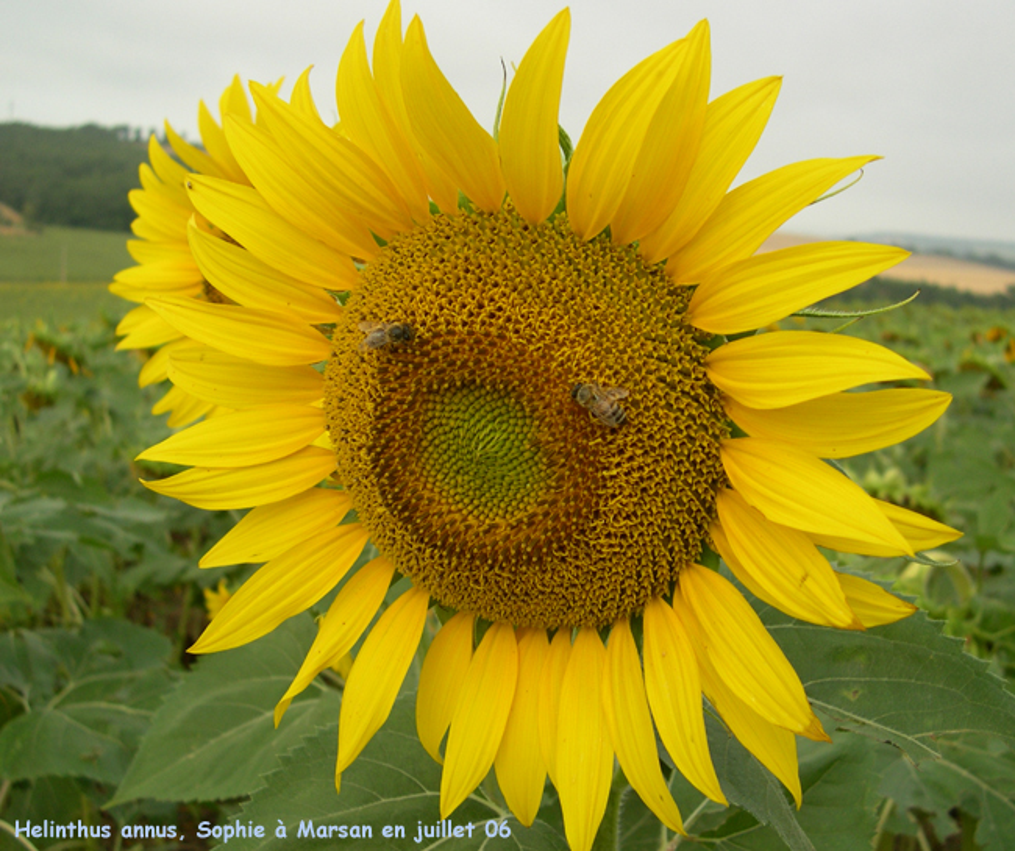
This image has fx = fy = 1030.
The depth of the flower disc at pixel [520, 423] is 25.8 cm.
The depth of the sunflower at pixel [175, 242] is 39.2 cm.
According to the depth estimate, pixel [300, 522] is 27.5 cm from the camera.
